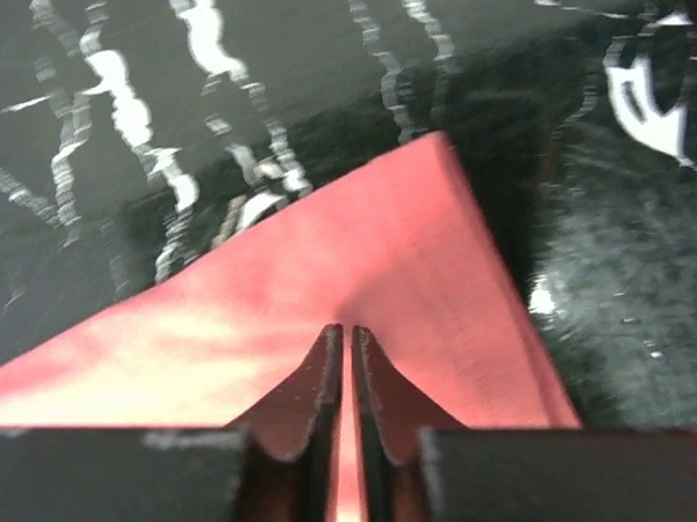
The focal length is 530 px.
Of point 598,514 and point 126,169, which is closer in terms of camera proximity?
point 598,514

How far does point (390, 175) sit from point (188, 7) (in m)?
0.07

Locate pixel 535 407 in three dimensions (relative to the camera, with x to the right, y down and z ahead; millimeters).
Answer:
(52, 41, 147)

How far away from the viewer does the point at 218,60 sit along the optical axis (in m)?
0.15

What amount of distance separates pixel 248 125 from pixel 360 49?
0.04m

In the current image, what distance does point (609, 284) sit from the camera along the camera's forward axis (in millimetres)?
137

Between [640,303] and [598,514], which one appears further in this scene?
[640,303]

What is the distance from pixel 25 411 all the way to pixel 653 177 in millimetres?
215

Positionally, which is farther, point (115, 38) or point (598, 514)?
point (115, 38)

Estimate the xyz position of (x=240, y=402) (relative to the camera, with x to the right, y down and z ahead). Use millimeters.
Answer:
(-35, 45, 170)

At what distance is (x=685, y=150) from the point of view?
127 millimetres

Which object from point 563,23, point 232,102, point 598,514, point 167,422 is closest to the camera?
point 598,514

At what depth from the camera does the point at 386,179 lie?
144 millimetres

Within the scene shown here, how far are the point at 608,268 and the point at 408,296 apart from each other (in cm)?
5.3

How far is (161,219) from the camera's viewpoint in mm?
164

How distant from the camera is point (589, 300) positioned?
0.14 metres

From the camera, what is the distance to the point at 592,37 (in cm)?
12.6

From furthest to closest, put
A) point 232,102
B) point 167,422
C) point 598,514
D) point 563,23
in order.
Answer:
1. point 167,422
2. point 232,102
3. point 563,23
4. point 598,514

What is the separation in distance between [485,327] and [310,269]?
0.05m

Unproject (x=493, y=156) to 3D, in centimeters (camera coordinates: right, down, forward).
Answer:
(3.8, -2.7, 13.7)

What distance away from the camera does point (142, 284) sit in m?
0.17

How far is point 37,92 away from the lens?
165mm

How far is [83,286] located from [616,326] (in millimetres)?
164
